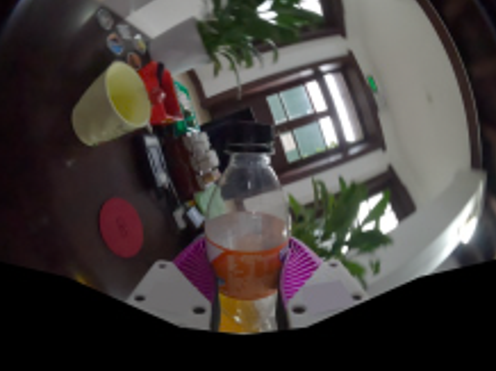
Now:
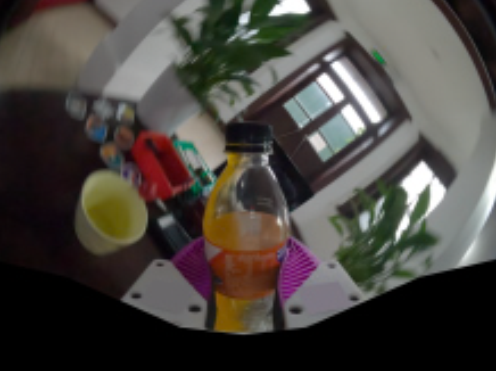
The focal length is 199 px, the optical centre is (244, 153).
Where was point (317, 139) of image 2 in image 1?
[288, 140]
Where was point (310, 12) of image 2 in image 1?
[323, 21]
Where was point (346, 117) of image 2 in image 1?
[323, 128]
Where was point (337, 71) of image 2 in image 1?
[328, 83]
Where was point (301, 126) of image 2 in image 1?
[277, 122]
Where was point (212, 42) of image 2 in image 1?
[236, 12]
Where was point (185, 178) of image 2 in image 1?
[176, 112]
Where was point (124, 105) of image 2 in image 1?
[139, 37]
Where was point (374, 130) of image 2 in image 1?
[345, 148]
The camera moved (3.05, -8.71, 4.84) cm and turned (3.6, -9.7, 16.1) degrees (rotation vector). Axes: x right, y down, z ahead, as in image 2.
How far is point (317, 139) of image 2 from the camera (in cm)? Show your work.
Same point in image 1: (288, 140)
Lens distortion: small
Without the rotation = (288, 140) rotated by (-3.6, 9.7, -16.1) degrees = (320, 135)
Shift in y = 135 - 139 = -4 px, too small to triangulate
Depth by eye ≈ 341.1 cm
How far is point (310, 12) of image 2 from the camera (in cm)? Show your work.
Same point in image 1: (323, 21)
Lens distortion: too large to triangulate
Depth by eye ≈ 282.9 cm
